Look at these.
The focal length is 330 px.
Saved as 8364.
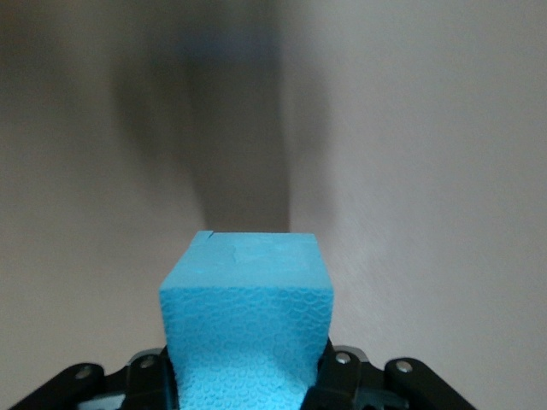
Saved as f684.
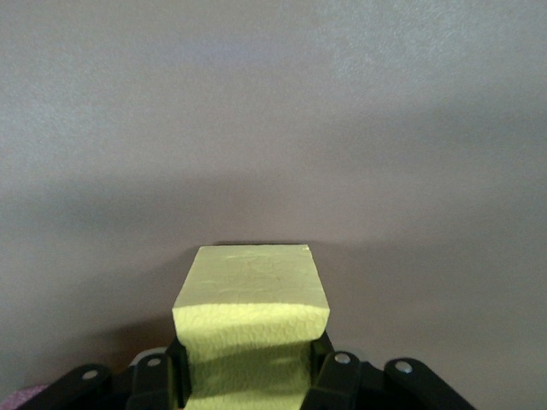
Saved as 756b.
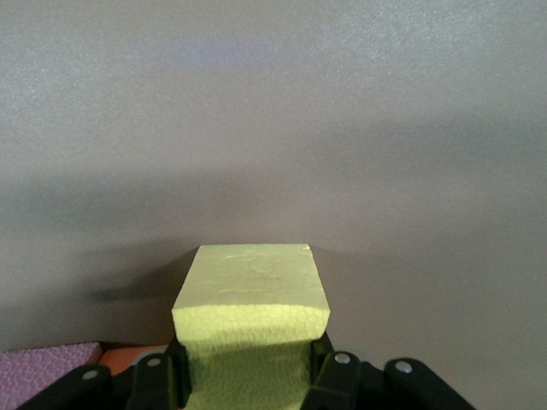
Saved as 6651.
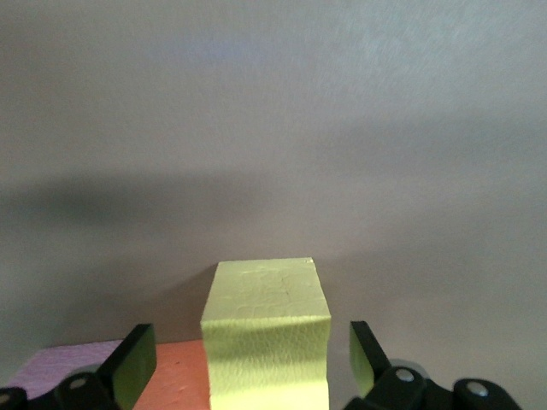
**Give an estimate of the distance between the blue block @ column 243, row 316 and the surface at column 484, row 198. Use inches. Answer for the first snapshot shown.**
7.7

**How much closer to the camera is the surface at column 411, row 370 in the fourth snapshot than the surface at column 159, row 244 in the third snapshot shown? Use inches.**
2.8

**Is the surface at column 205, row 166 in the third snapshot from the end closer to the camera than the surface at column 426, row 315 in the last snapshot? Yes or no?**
yes

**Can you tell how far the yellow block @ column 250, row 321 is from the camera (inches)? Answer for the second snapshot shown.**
4.7

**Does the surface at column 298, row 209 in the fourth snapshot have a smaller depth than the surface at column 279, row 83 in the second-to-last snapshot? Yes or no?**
no

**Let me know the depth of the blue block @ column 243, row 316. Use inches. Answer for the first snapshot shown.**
4.5

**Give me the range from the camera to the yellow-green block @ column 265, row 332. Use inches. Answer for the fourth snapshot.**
5.7

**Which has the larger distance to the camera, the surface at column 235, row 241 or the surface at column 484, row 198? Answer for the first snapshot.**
surface at column 484, row 198

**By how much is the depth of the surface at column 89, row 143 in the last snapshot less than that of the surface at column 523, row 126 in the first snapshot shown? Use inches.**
1.3

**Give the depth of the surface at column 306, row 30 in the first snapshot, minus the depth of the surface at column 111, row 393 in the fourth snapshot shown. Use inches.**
4.1

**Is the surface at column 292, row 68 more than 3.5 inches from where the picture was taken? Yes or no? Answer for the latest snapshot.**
yes

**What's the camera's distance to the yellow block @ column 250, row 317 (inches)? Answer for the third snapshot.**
4.7

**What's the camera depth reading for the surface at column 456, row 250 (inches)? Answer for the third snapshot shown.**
7.3

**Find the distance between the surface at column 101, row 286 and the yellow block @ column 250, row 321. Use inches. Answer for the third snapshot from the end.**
4.7

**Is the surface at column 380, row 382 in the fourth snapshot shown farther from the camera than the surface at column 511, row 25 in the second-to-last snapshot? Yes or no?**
no

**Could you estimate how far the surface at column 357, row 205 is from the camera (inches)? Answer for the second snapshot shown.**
7.3

